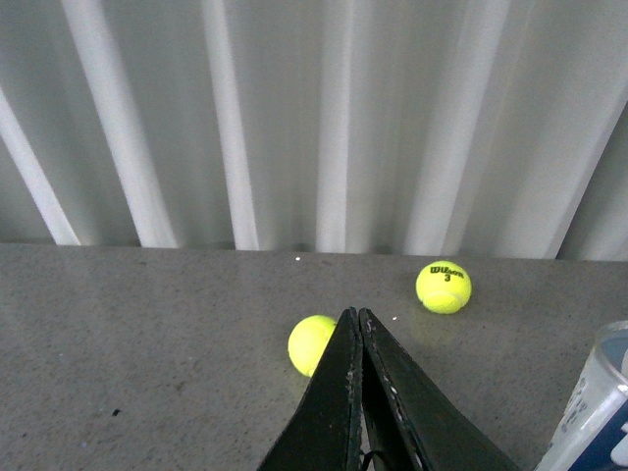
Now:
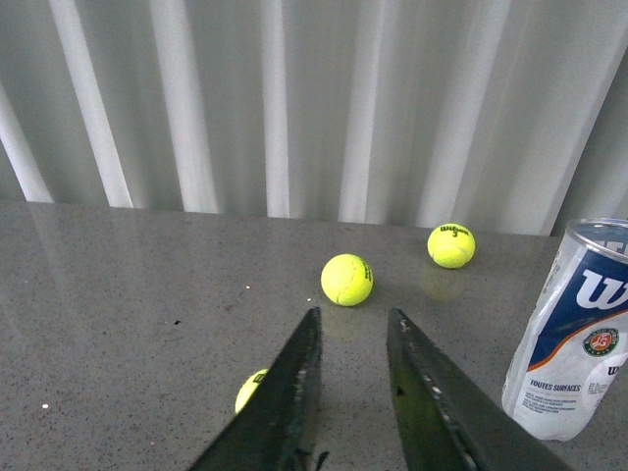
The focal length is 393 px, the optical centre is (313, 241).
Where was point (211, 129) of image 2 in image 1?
[159, 156]
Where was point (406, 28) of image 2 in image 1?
[383, 33]
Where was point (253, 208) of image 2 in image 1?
[219, 238]
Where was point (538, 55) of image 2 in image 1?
[544, 58]
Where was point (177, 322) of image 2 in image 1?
[116, 412]
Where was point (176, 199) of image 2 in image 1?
[131, 231]
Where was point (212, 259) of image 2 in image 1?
[166, 314]
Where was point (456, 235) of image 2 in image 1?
[449, 278]
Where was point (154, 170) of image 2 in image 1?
[101, 201]
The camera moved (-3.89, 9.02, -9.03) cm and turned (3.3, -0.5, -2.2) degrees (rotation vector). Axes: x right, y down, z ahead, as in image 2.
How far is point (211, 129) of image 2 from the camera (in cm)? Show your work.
Same point in image 1: (159, 156)
Lens distortion: small
Without the rotation = (159, 156) rotated by (-3.3, 0.5, 2.2) degrees = (168, 174)
Disparity in y = 174 - 129 = 45 px
Pixels from centre = 174 - 241 = -67 px
Depth = (focal length * move down - pixels from centre * move ahead) / disparity = (393 * 9.02 - (-67) * (-9.03)) / 45 = (3544.86 - 605.01) / 45 = 2939.85 / 45 = 65.3 cm
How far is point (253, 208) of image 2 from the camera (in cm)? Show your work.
Same point in image 1: (219, 238)
Lens distortion: small
Without the rotation = (219, 238) rotated by (-3.3, 0.5, 2.2) degrees = (222, 257)
Disparity in y = 257 - 208 = 49 px
Pixels from centre = 257 - 241 = 16 px
Depth = (focal length * move down - pixels from centre * move ahead) / disparity = (393 * 9.02 - 16 * (-9.03)) / 49 = (3544.86 - (-144.48)) / 49 = 3689.34 / 49 = 75.3 cm
